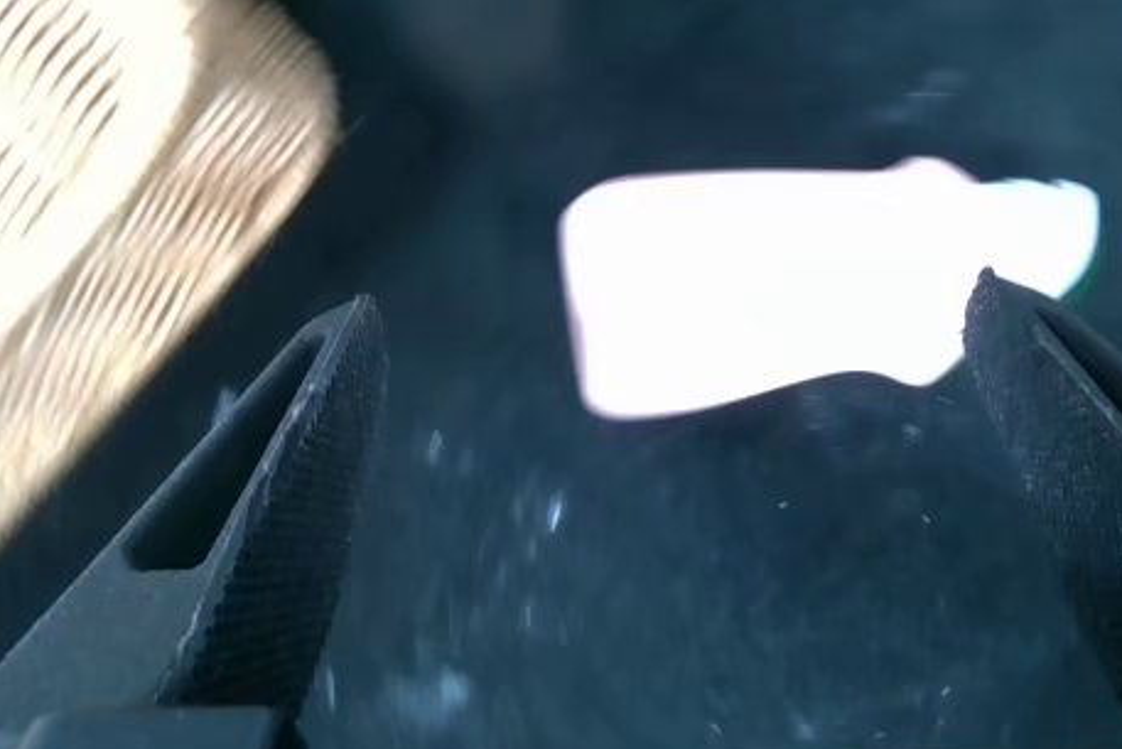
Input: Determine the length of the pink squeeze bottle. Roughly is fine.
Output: 5 inches
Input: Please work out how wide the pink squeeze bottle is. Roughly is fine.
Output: 2 inches
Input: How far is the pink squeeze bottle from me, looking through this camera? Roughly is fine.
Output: 7 inches
